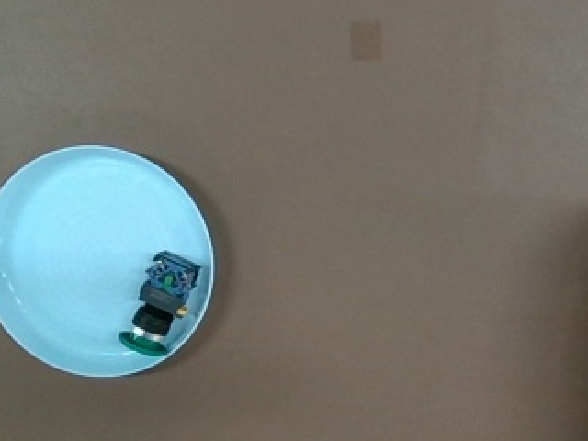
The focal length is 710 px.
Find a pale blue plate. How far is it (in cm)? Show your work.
Location: (76, 225)
Edge pixels: (96, 146), (96, 375)
Apparent size = 375 - 146 = 229 px
Real size ≈ 18.4 cm
Distance from the camera = focal length * real size / apparent size = 710 * 18.4 / 229 = 57.0 cm
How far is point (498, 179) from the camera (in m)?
0.574
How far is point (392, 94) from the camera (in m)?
0.563
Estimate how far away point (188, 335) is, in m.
0.562
